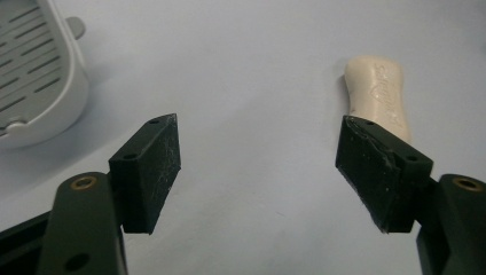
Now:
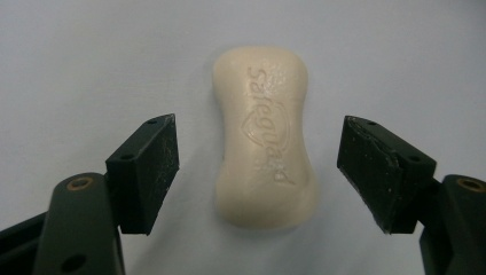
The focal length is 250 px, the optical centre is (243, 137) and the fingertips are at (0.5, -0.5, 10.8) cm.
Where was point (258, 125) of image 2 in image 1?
[380, 93]
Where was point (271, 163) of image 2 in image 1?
[387, 113]
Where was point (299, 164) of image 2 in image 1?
[404, 117]
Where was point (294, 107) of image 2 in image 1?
[399, 87]
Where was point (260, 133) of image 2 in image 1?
[381, 97]
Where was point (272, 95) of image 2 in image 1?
[388, 79]
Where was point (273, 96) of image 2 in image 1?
[388, 80]
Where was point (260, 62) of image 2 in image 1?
[381, 61]
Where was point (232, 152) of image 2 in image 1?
[361, 106]
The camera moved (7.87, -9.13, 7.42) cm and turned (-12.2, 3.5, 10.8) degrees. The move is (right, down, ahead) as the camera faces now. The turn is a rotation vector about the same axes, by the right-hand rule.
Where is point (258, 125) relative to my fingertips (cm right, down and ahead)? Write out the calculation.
Same point in image 1: (380, 93)
Lens distortion: small
Corrected for the turn = (380, 93) rotated by (12.2, -3.5, -10.8) degrees = (354, 12)
Parallax in y = 12 - 125 = -113 px
Pixels from centre = 12 - 137 = -125 px
Depth = (focal length * move down - pixels from centre * move ahead) / parallax = (250 * (-9.13) - (-125) * 7.42) / (-113) = (-2282.5 - (-927.5)) / (-113) = -1355 / (-113) = 12.0 cm
Right of the camera = (x - centre x) * depth / focal length = (258 - 243) * 12.0 / 250 = 0.7 cm
Down from the camera = (y - centre y) * depth / focal length = (125 - 137) * 12.0 / 250 = -0.6 cm
Offset = (right, down, depth) - fingertips = (0.7, -0.6, 12.0) - (0.5, -0.5, 10.8) = (0.2, -0.1, 1.2) cm
Would the fingertips close on that exact spot? maybe
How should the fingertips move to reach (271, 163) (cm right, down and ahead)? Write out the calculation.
Same point in image 1: (387, 113)
Lens distortion: small
Corrected for the turn = (387, 113) rotated by (12.2, -3.5, -10.8) degrees = (362, 33)
Parallax in y = 33 - 163 = -130 px
Pixels from centre = 33 - 137 = -104 px
Depth = (focal length * move down - pixels from centre * move ahead) / parallax = (250 * (-9.13) - (-104) * 7.42) / (-130) = (-2282.5 - (-771.68)) / (-130) = -1510.82 / (-130) = 11.6 cm
Right of the camera = (x - centre x) * depth / focal length = (271 - 243) * 11.6 / 250 = 1.3 cm
Down from the camera = (y - centre y) * depth / focal length = (163 - 137) * 11.6 / 250 = 1.2 cm
Offset = (right, down, depth) - fingertips = (1.3, 1.2, 11.6) - (0.5, -0.5, 10.8) = (0.8, 1.7, 0.8) cm
Would the fingertips close on that exact spot? no
